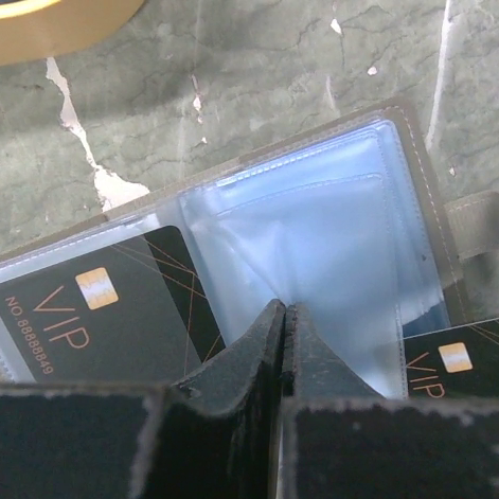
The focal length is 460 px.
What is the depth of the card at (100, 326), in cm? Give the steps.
Physical span ≈ 5.8 cm
Edge pixels: (21, 354), (204, 290)
Span in the image = √((204 − 21)² + (354 − 290)²) = 194 px
Distance from the camera = focal length × physical span ÷ span in the image = 460 × 5.8 ÷ 194 = 13.8 cm
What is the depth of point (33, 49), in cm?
11.1
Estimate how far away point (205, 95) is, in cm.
13.9
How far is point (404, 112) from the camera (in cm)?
15.2
